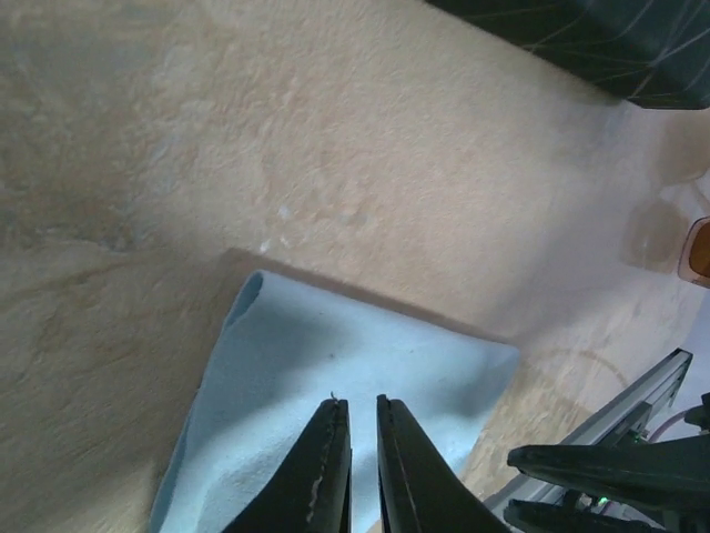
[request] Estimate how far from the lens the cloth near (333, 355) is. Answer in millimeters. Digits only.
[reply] 108
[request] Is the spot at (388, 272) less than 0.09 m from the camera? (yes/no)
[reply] No.
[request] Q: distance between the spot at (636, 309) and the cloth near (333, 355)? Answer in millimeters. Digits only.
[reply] 305
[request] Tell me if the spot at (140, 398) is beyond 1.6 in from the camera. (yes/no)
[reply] Yes.
